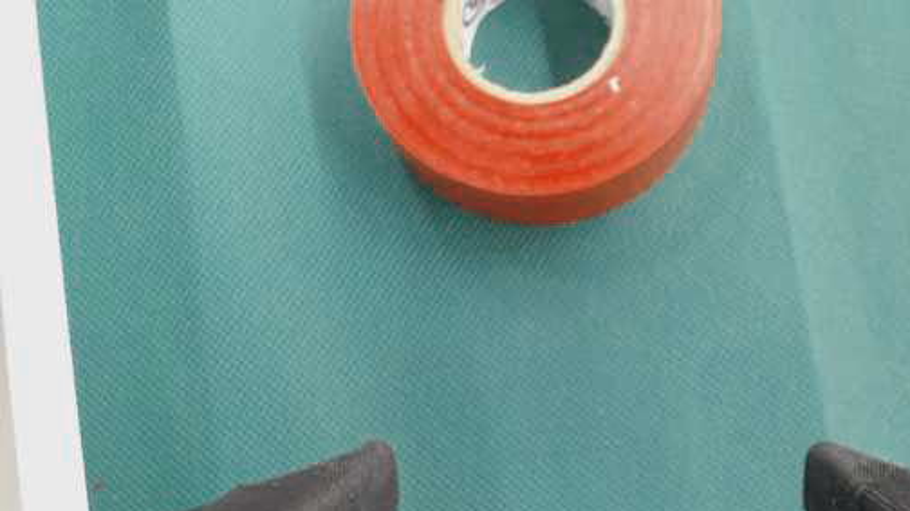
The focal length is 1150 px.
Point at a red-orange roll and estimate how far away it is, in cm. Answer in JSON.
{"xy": [542, 111], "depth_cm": 22.6}
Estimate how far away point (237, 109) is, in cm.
24.8
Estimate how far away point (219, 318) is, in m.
0.240
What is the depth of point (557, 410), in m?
0.235
